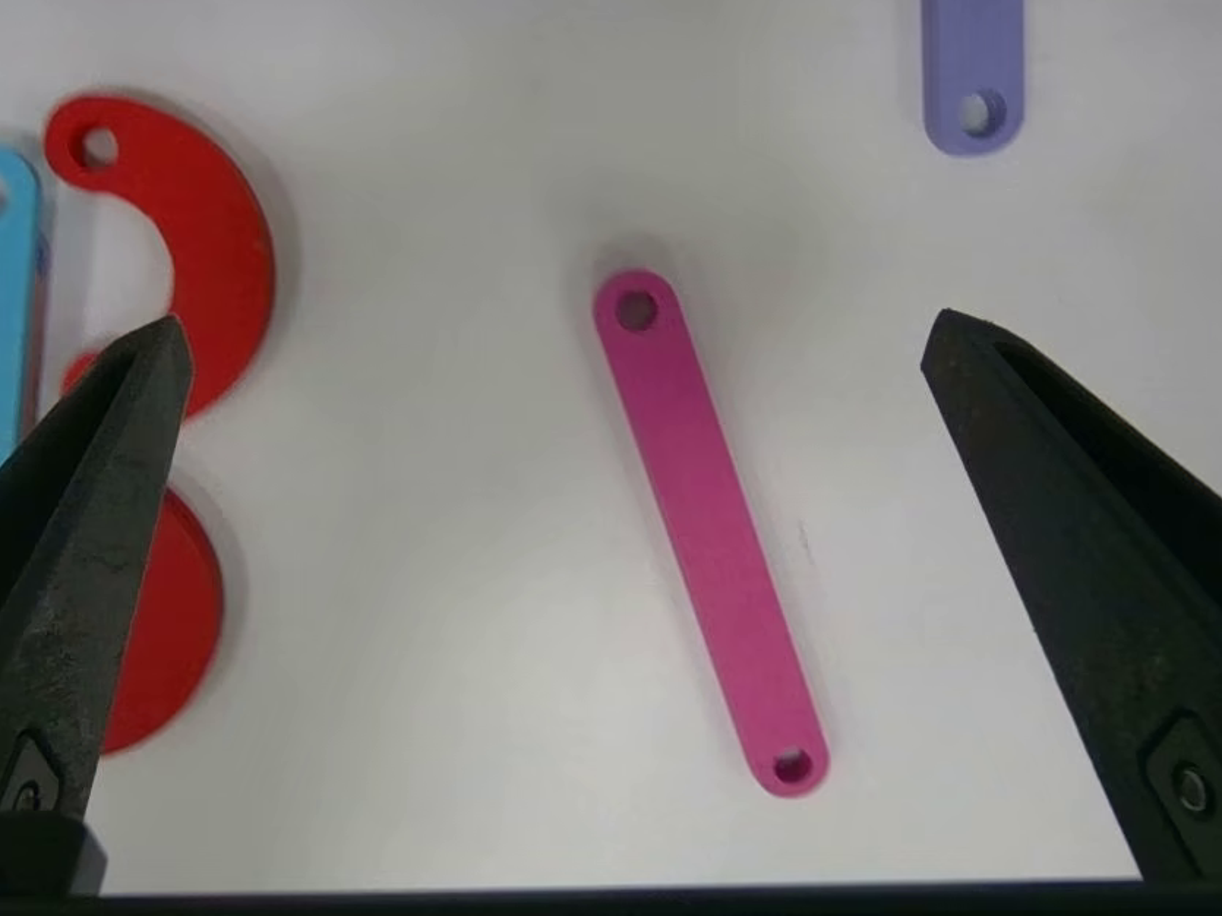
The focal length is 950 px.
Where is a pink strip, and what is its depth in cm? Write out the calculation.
Position in the image: (706, 528)
Edge pixels: (622, 271), (801, 795)
Span in the image = √((801 − 622)² + (795 − 271)²) = 554 px
Real span ≈ 12.8 cm
Depth = focal length × real span / span in the image = 950 × 12.8 / 554 = 21.9 cm
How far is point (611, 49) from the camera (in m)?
0.197
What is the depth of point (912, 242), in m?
0.203
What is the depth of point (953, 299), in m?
0.205
